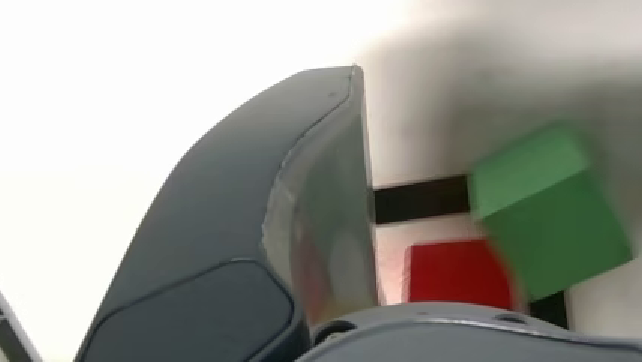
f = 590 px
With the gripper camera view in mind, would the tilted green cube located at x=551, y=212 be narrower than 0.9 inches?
No
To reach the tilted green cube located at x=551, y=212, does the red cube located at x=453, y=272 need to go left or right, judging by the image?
right
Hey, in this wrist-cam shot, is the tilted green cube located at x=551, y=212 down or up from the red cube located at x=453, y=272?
up
